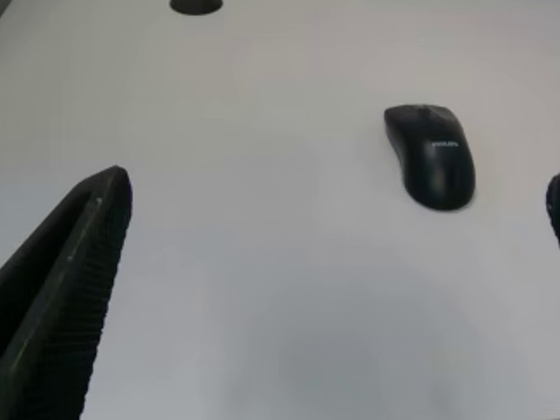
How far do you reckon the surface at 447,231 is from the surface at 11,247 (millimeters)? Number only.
301
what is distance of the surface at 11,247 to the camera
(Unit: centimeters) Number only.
37.6
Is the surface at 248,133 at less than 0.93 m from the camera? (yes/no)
yes
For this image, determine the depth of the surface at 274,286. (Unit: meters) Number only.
0.361
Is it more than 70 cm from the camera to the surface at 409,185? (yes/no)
no
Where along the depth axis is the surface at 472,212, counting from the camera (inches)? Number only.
16.3
